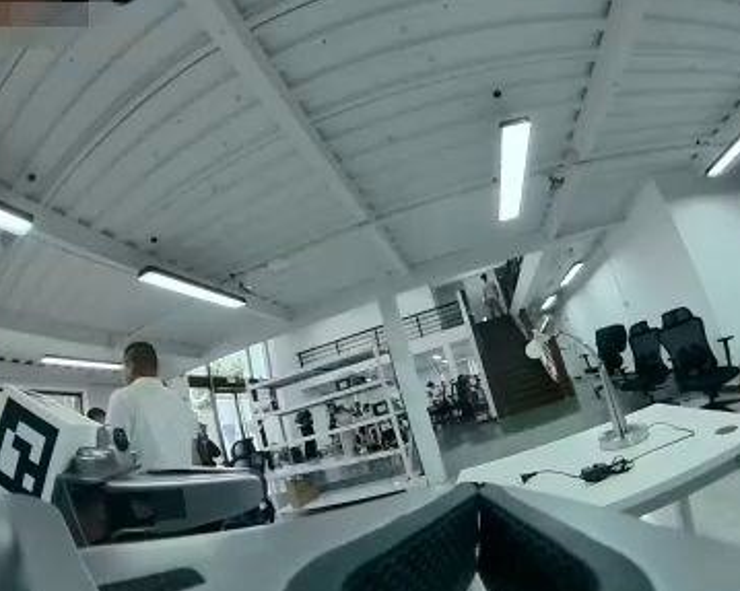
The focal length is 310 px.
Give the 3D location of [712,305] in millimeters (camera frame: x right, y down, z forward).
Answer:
(3509, -11, 1997)

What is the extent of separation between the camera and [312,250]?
3552 mm

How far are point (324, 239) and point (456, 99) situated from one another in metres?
1.911

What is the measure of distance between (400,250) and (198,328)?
3.236 metres

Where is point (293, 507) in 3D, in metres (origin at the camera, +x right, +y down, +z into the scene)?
(-1.140, 2.648, 3.638)

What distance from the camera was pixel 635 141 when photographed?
7.283ft

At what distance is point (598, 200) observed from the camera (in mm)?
3210

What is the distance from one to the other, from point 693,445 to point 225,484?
32.64 inches

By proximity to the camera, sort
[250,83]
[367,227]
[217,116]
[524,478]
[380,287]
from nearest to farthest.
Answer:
1. [524,478]
2. [250,83]
3. [217,116]
4. [367,227]
5. [380,287]

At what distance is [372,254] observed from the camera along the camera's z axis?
3.875 metres

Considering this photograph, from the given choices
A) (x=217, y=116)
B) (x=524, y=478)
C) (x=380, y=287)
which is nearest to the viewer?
(x=524, y=478)

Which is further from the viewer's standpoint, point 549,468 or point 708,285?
point 708,285

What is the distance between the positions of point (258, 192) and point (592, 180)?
3317 millimetres

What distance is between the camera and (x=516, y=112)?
2.046m

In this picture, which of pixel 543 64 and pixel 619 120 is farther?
pixel 619 120

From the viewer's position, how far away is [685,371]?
1.856m

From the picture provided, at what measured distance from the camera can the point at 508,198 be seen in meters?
2.438

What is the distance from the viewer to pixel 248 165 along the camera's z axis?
2297mm

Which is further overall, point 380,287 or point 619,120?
point 380,287

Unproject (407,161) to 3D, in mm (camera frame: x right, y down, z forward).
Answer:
(260, -1101, 2517)

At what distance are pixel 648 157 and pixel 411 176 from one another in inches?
102.25

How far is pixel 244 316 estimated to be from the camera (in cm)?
471.3

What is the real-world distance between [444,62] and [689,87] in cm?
219.9
